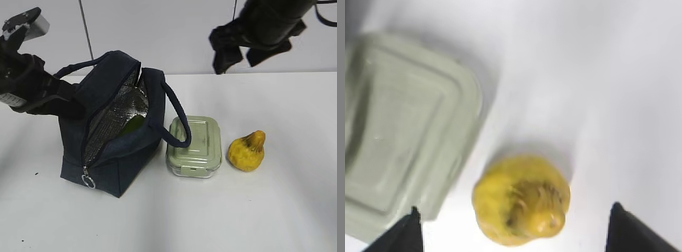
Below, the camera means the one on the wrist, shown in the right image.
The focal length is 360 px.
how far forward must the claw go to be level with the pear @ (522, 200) 12.4 cm
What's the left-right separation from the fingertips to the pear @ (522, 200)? Right 0.8 cm
